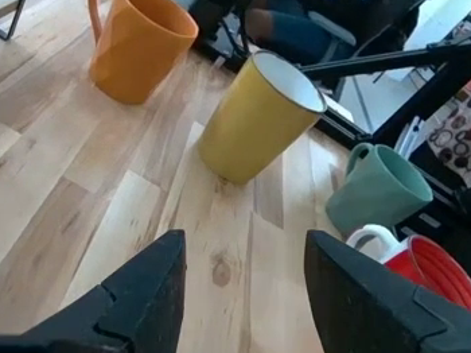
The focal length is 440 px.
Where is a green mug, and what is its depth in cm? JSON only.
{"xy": [386, 191], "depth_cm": 48.9}
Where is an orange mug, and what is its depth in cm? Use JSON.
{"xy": [147, 34], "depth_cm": 40.8}
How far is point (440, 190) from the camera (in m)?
0.83
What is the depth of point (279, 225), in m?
0.47
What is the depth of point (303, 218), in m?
0.51
